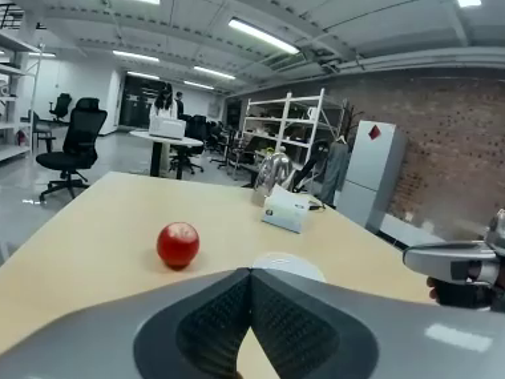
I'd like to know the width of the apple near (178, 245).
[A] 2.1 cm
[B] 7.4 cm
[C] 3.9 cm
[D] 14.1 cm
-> B
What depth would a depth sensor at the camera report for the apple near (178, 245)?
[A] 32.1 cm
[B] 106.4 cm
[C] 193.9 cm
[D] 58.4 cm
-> A
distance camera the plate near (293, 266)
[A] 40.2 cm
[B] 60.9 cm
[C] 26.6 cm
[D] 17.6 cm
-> A
